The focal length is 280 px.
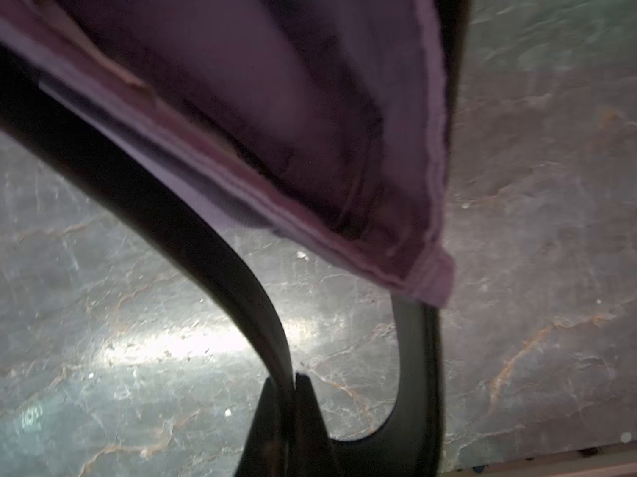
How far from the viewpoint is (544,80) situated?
0.23 m

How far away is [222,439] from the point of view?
21.4 centimetres

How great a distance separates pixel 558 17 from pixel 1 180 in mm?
394

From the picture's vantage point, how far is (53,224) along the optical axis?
0.563 ft

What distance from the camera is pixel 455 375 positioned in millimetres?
245

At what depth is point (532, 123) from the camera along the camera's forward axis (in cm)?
22.8

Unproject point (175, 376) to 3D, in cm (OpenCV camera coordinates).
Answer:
(-10.7, 9.5, 20.1)

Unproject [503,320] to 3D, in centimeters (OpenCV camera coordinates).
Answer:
(14.6, 6.1, 24.6)

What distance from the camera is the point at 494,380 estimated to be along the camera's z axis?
253 millimetres

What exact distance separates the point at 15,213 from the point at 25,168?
1.14 inches

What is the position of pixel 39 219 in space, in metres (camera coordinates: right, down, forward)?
(-0.186, -0.012, 0.169)

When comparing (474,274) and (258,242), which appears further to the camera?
(474,274)

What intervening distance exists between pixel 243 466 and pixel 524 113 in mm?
268

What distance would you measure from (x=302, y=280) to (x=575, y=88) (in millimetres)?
240

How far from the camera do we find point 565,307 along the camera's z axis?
0.26 metres

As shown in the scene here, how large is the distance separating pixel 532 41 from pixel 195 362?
0.33 m

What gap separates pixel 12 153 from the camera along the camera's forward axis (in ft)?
0.53

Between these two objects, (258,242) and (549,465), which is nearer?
(258,242)

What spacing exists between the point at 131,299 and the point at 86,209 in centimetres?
6.4

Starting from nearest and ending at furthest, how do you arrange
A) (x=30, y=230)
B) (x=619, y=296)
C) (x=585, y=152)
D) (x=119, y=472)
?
1. (x=30, y=230)
2. (x=119, y=472)
3. (x=585, y=152)
4. (x=619, y=296)

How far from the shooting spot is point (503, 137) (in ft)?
0.74

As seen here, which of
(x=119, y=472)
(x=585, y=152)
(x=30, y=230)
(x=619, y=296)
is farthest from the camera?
(x=619, y=296)

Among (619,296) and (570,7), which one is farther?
(619,296)
